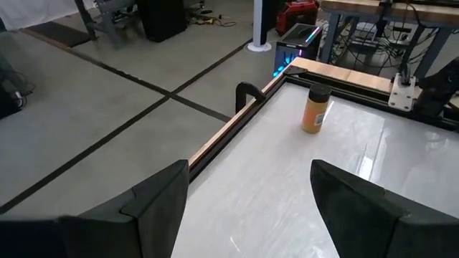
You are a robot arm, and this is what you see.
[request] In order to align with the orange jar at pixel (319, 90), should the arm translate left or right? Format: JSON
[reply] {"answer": "right"}
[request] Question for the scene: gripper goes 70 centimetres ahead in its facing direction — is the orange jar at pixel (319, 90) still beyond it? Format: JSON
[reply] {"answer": false}
